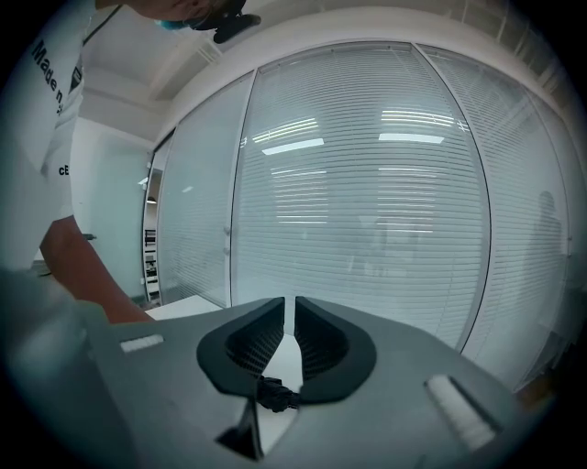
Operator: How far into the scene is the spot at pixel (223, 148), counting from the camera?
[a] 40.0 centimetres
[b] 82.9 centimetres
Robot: b
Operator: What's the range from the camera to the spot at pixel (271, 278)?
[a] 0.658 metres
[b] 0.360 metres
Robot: a
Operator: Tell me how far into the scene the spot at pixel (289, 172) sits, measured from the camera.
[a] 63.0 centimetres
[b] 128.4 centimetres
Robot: a
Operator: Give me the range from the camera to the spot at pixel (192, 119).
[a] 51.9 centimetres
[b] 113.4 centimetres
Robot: b
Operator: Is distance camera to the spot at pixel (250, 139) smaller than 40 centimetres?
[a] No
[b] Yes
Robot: a
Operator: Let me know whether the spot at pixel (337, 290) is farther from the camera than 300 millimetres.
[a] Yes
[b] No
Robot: a
